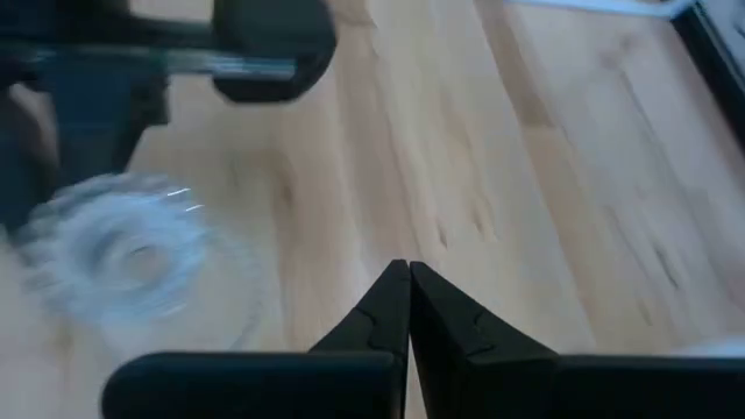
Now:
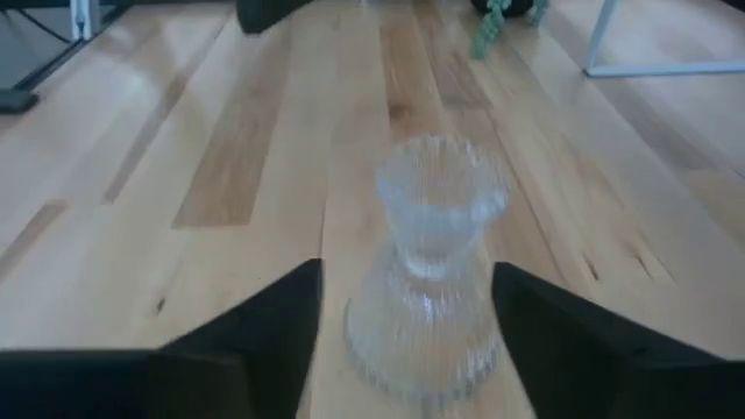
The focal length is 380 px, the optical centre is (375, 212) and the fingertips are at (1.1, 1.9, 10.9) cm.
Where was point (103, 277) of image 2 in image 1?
out of view
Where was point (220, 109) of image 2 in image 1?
out of view
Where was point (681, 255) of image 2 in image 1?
[509, 219]
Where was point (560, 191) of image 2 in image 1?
[427, 151]
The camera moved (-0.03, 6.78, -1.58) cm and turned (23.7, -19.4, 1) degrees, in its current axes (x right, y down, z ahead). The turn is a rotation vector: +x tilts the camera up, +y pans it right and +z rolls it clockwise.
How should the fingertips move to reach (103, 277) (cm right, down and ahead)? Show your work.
Match in image 1: out of view, so can't triangulate
Depth ≈ 19.4 cm
Right of the camera ≈ -14.1 cm
Down from the camera ≈ 3.4 cm
Offset = (right, down, depth) − fingertips = (-14.1, 3.4, 19.4) − (1.1, 1.9, 10.9) = (-15.2, 1.5, 8.5) cm
Would closing now pinch that exact spot? no
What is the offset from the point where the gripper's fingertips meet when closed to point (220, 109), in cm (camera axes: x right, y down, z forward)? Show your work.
Match in image 1: out of view, so can't triangulate
Depth ≈ 30.4 cm
Right of the camera = (x − centre x) × depth / focal length = (220 − 375) × 30.4 / 380 = -12.4 cm
Down from the camera = (y − centre y) × depth / focal length = (109 − 212) × 30.4 / 380 = -8.2 cm
Offset = (right, down, depth) − fingertips = (-12.4, -8.2, 30.4) − (1.1, 1.9, 10.9) = (-13.5, -10.1, 19.5) cm
Would closing now pinch that exact spot? no
